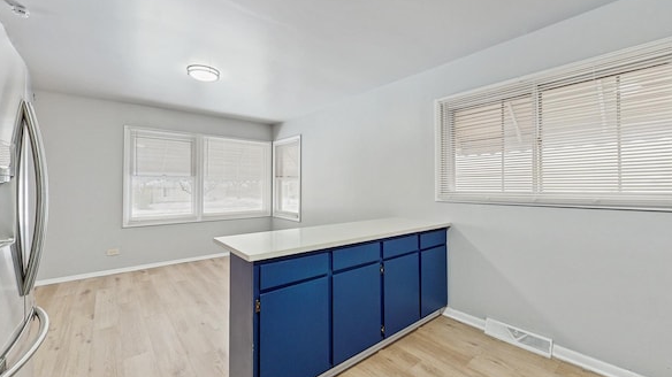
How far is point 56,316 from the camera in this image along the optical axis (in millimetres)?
2961

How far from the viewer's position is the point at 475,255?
8.97ft

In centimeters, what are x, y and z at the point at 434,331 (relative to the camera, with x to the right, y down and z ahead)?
(88, 128, 261)

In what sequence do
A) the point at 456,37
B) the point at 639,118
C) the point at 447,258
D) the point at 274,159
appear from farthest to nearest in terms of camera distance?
the point at 274,159, the point at 447,258, the point at 456,37, the point at 639,118

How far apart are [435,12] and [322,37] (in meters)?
0.91

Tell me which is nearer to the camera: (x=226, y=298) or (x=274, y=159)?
(x=226, y=298)

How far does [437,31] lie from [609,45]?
1170 mm

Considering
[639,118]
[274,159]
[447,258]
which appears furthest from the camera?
[274,159]

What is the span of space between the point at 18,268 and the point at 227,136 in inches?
177

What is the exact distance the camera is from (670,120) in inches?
70.4

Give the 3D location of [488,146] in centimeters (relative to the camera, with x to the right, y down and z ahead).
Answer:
(141, -39, 269)

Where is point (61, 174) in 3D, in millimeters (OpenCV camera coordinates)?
(-3636, -189, 4012)

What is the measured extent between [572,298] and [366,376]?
164 cm

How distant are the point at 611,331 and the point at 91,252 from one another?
575 centimetres

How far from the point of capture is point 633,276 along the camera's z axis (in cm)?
192

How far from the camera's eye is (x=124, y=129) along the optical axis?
4.41m

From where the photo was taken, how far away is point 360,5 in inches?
81.0

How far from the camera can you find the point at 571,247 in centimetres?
218

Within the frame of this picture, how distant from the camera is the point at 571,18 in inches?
85.7

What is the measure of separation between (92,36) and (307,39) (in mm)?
1780

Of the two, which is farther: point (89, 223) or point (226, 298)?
point (89, 223)

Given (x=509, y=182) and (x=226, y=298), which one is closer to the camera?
(x=509, y=182)

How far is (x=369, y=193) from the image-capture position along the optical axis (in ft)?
12.6
